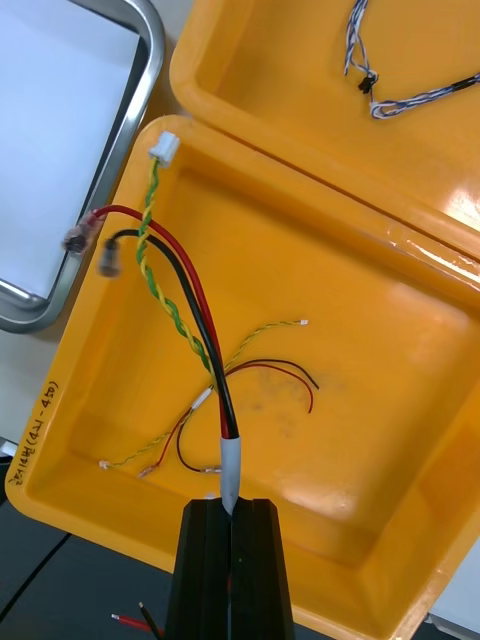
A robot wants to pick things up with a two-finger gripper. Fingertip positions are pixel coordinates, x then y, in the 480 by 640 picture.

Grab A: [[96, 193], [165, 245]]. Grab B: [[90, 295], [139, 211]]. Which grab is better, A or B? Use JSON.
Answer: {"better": "B", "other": "misses"}

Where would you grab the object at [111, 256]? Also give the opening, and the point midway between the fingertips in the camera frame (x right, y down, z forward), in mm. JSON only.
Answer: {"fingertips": [[90, 242], [139, 262]], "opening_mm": 33, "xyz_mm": [-73, -42, 249]}

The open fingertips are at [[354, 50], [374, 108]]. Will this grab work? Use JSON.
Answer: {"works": true}

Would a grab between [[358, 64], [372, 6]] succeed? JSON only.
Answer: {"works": false, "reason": "misses"}

